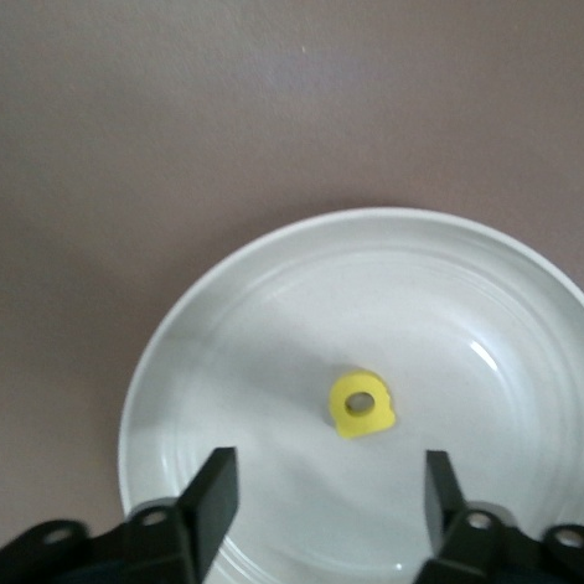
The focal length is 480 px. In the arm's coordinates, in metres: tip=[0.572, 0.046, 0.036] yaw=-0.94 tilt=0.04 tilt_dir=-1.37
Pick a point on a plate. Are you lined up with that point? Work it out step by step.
Plate: at (501, 365)
Spot straight below the gripper: (335, 431)
Gap right in the picture: about 0.069 m
Gap up in the picture: about 0.028 m
Picture right, in the arm's axes = (cos(yaw), sin(yaw)) = (cos(-0.94), sin(-0.94)) = (0.590, -0.808)
Picture up, in the arm's axes = (-sin(yaw), cos(yaw)) = (0.808, 0.590)
Move = gap right * picture right + gap up * picture up = 0.069 * (0.590, -0.808) + 0.028 * (0.808, 0.590) = (0.063, -0.039) m
New position = tip + move = (0.572, 0.046) + (0.063, -0.039) = (0.635, 0.007) m
Distance to move = sqrt(0.063^2 + (-0.039)^2) = 0.074 m
Lined up (within 0.02 m)? 0.074 >= 0.02, so no
